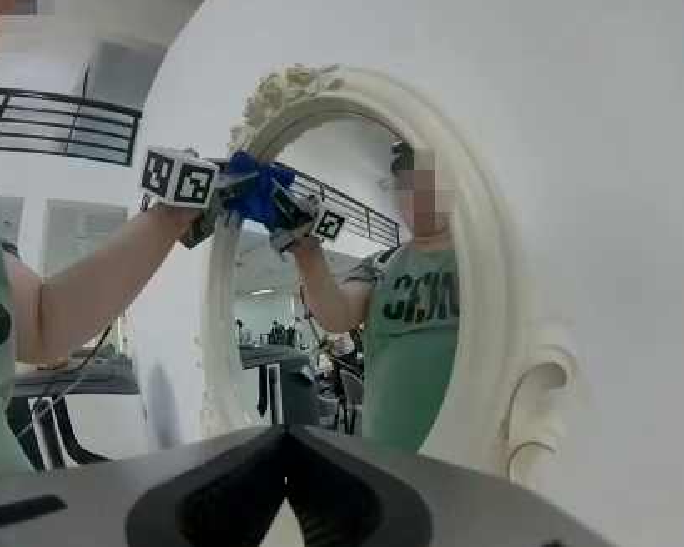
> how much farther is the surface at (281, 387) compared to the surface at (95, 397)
21.4 inches.
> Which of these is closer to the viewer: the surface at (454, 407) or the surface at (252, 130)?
The surface at (454, 407).
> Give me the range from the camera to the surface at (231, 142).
16.5 inches.
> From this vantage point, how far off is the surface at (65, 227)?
74.7 inches.
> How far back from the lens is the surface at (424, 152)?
8.9 inches.
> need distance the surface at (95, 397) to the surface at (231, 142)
31.9 inches.
